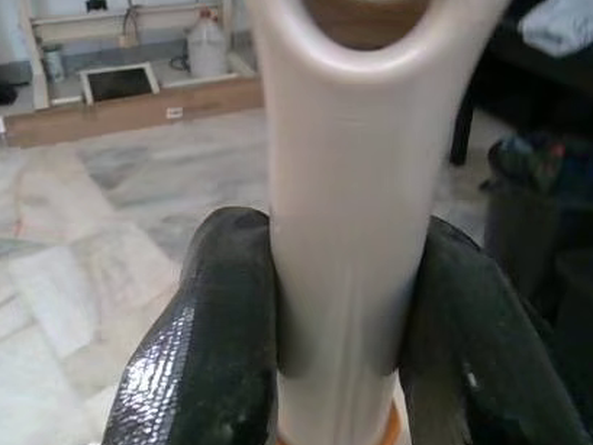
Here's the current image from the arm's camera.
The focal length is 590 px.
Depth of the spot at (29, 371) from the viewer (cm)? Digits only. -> 105.3
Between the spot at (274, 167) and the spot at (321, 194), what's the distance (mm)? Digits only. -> 9
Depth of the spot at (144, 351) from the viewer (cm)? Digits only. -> 7.8
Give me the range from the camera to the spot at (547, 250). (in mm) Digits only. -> 1063
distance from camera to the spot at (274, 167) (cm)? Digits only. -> 7.7
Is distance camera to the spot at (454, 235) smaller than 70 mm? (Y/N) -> N
